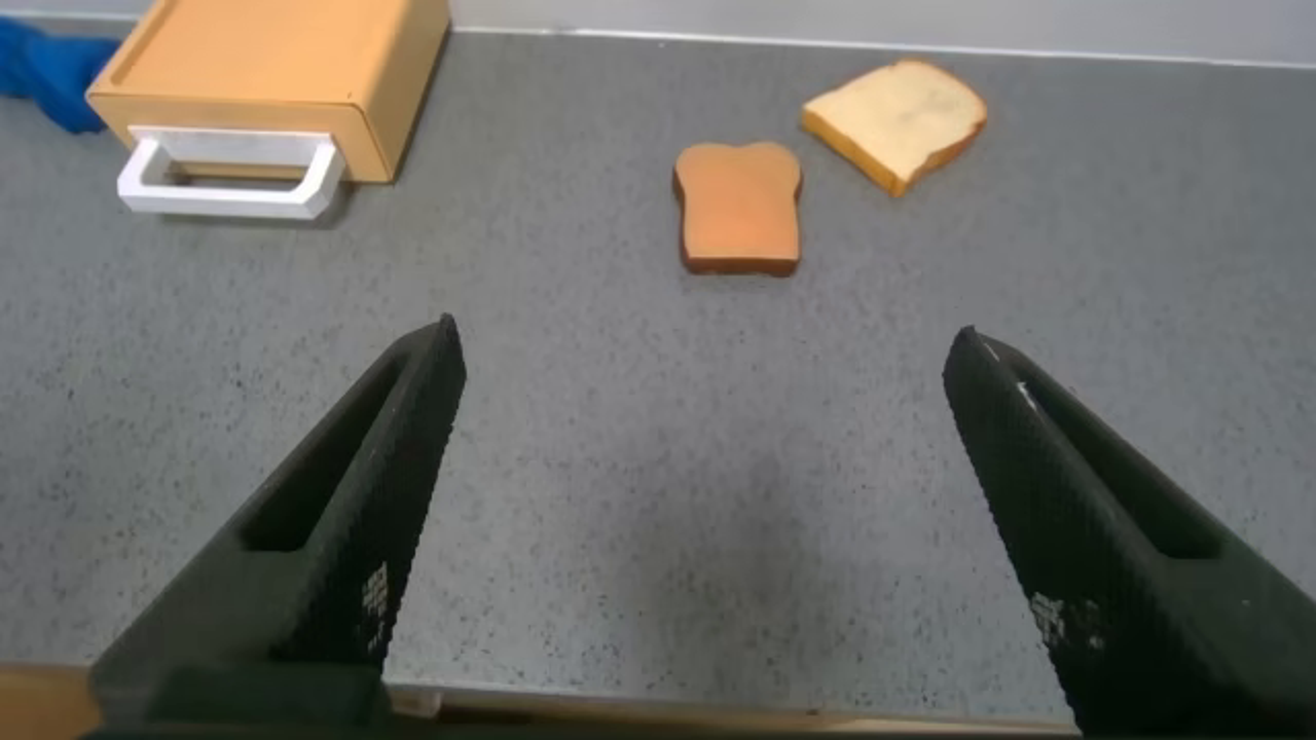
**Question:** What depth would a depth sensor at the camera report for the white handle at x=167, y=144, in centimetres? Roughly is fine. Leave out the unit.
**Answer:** 49

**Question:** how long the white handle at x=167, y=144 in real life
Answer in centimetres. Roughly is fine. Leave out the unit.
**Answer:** 15

